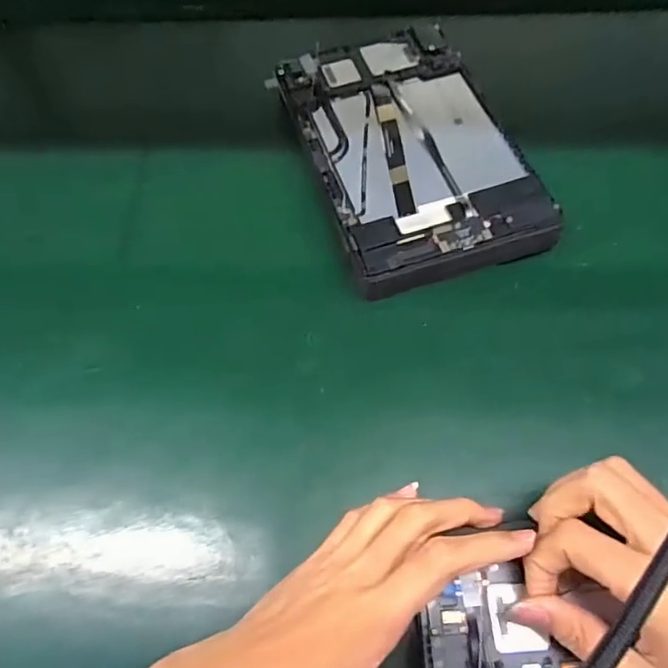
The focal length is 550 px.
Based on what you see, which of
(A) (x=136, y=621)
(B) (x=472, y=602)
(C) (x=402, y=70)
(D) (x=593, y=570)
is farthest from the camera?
(C) (x=402, y=70)

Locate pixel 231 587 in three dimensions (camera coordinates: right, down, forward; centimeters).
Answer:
(-6.1, 15.4, 32.2)

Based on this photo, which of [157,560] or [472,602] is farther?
[157,560]

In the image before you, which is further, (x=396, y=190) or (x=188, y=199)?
(x=188, y=199)

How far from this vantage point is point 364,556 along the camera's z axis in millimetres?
282

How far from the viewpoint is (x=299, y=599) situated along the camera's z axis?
271mm

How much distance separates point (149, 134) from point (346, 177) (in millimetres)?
666

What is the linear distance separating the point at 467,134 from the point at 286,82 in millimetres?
163

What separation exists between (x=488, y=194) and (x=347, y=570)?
0.28 m

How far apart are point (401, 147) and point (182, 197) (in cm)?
20.8

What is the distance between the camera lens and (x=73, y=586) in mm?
324

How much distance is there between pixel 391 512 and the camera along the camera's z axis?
298mm

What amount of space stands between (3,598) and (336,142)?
0.39 metres

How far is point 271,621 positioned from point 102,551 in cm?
13.3

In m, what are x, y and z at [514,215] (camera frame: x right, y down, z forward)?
(0.129, -0.082, 0.398)

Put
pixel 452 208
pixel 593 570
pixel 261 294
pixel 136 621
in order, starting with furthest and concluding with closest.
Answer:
pixel 261 294 → pixel 452 208 → pixel 136 621 → pixel 593 570

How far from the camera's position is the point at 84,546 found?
33.9 cm

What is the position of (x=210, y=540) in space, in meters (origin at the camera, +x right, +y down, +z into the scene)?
(-0.077, 0.131, 0.338)

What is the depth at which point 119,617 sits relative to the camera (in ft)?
1.04

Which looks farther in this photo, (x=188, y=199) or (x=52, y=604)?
(x=188, y=199)

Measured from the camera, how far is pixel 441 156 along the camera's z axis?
0.43 meters

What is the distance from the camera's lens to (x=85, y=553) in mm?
336

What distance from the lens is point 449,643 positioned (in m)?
0.28
